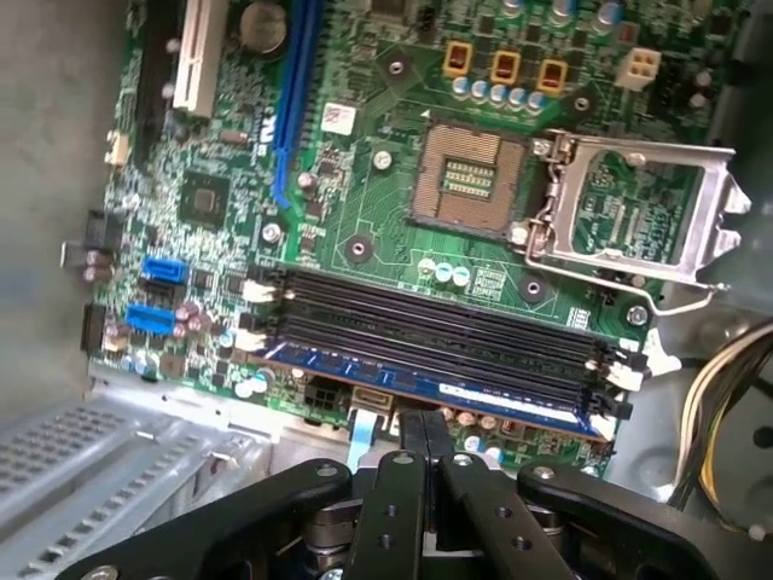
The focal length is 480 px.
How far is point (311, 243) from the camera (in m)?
0.207
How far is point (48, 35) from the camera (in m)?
0.175
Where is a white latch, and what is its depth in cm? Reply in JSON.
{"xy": [622, 378], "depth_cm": 18.4}
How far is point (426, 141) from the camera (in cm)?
19.5
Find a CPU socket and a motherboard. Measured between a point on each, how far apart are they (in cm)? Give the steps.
CPU socket: at (465, 175), depth ≈ 19.5 cm
Motherboard: at (364, 218), depth ≈ 20.3 cm
Offset across the image ≈ 4.5 cm
Depth offset = 20.3 - 19.5 = 0.8 cm
Distance = √(offset across the image² + depth offset²) = √(4.5² + 0.8²) = 4.6 cm
